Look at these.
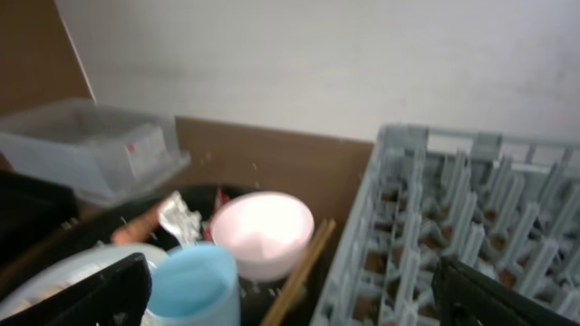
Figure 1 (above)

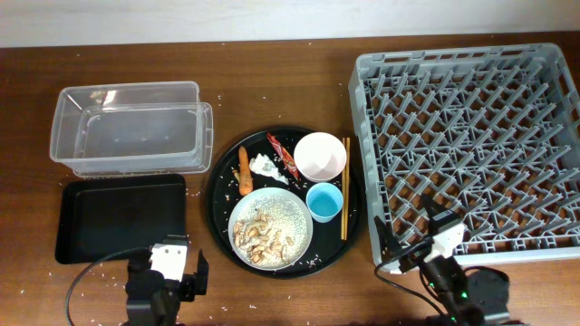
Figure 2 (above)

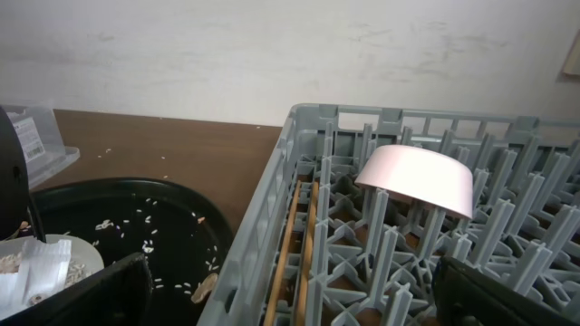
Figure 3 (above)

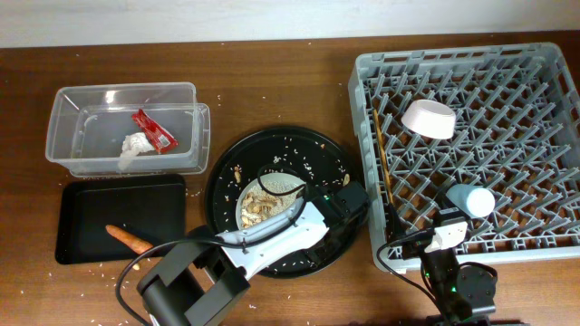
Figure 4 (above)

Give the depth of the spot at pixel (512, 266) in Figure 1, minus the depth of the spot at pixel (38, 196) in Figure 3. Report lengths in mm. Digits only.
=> -66
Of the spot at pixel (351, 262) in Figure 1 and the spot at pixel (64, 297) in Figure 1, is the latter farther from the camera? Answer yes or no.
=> no
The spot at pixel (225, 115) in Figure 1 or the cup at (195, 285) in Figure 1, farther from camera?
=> spot at pixel (225, 115) in Figure 1
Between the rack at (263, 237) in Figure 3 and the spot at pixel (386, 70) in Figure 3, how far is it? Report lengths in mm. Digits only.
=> 434
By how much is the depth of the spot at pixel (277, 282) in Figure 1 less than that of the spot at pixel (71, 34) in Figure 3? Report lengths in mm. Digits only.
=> 303
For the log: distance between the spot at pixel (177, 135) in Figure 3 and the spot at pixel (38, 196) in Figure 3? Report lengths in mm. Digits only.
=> 259
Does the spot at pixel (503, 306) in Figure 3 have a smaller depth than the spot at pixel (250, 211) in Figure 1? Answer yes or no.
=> yes
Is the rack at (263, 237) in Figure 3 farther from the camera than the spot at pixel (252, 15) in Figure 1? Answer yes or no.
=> no
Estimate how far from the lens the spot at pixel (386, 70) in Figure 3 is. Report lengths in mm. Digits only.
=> 551
